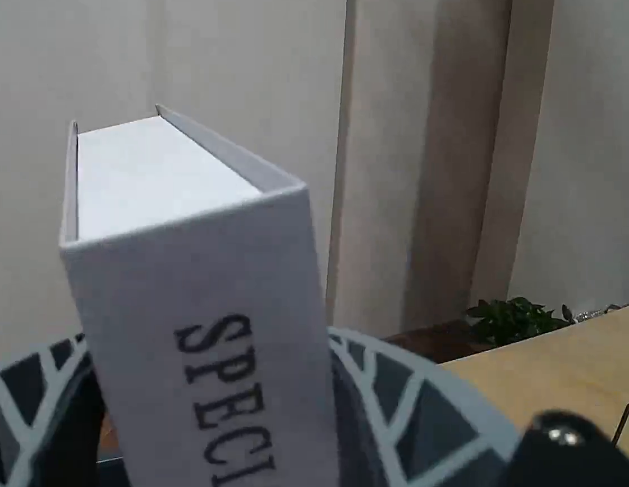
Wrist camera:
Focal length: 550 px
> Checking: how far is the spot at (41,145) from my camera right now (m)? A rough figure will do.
1.4 metres
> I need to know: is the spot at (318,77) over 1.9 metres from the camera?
Nope
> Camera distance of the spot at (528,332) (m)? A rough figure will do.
1.9 metres
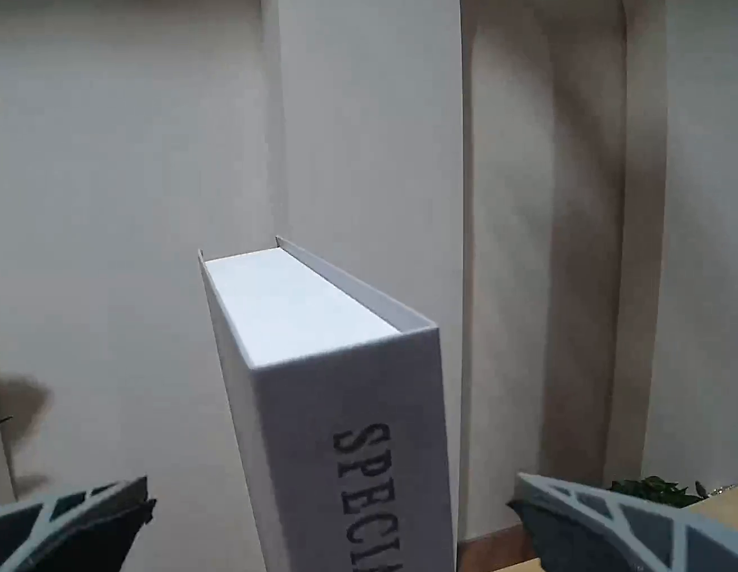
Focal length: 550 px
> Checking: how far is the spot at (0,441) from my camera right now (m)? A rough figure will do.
1.3 metres
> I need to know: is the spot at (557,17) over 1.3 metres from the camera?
Yep
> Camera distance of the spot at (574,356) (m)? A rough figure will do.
2.0 metres
